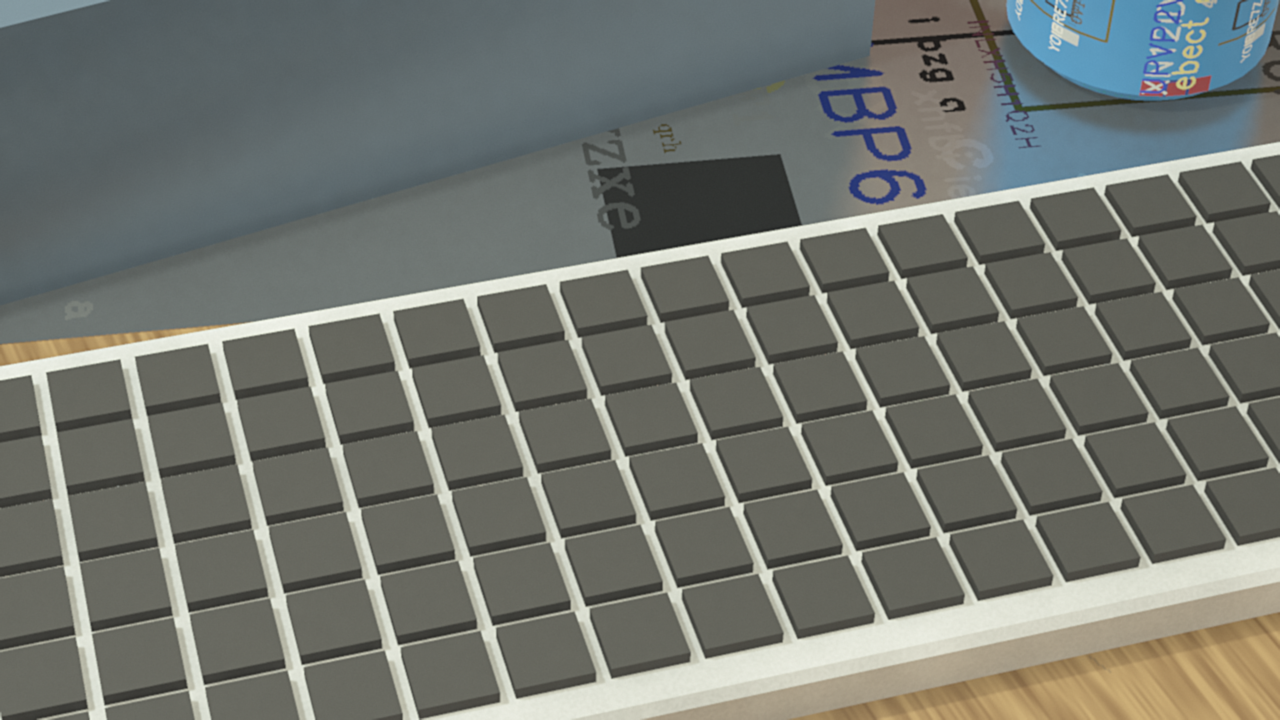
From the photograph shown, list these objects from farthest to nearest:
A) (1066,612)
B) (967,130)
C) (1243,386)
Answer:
(967,130) > (1243,386) > (1066,612)

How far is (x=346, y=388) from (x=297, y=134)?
0.257 ft

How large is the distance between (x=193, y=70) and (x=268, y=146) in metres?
0.031

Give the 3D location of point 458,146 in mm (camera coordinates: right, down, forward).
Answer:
(-44, -52, 621)

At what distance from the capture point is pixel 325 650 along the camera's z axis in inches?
19.47

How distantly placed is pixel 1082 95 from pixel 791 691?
222mm

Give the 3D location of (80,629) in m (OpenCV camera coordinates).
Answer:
(-0.110, 0.053, 0.501)

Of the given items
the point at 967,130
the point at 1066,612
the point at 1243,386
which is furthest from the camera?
the point at 967,130

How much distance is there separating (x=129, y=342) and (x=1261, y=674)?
25.9 cm

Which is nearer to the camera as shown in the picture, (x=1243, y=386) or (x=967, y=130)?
(x=1243, y=386)

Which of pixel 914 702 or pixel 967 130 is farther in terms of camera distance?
pixel 967 130

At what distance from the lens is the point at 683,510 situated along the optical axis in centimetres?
52.6

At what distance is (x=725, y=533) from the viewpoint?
519 millimetres

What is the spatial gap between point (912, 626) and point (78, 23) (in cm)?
21.9

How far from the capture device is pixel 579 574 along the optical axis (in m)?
0.510

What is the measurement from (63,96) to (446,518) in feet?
0.426

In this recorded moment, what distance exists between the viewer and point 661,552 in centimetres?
51.9

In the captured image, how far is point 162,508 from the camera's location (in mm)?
525

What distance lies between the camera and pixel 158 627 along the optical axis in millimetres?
498

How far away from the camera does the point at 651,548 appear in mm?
519

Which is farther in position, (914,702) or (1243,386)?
(1243,386)

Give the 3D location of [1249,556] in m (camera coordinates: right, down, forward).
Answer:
(0.124, 0.040, 0.521)

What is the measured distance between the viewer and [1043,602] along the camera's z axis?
511 millimetres
